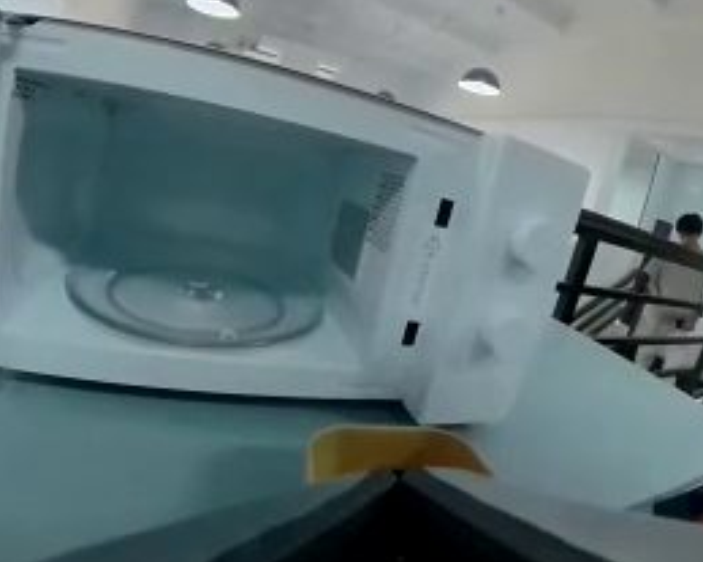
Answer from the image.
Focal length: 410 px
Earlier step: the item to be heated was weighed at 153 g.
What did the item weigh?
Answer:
The item weighed 153 g.
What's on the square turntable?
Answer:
The turntable is round, and it's empty.
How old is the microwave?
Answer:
I can't tell its age from the photo.
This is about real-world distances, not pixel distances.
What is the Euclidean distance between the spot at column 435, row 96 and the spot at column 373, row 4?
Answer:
155.4 cm.
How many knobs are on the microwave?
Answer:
Two knobs.
